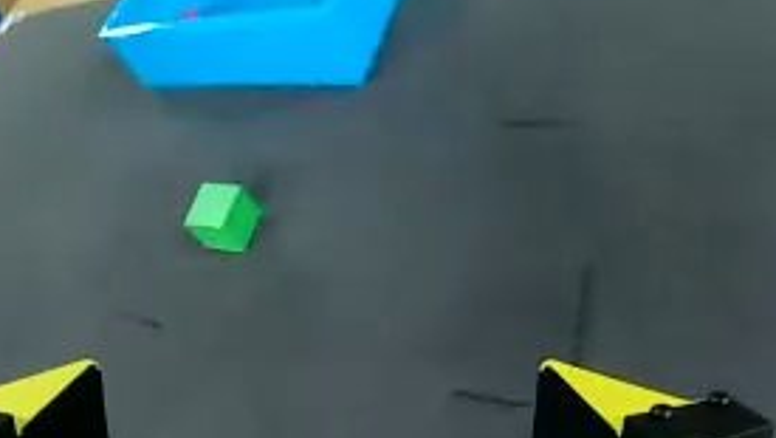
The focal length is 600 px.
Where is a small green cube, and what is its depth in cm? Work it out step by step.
Pixel: (224, 216)
Edges: (210, 248), (238, 183)
Size in the image = sqrt((238 - 210)^2 + (248 - 183)^2) = 71 px
Real size: about 4.4 cm
Depth = focal length * real size / size in the image = 600 * 4.4 / 71 = 37.2 cm
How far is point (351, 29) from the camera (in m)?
0.379
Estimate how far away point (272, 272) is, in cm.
34.0
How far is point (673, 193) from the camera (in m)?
0.273
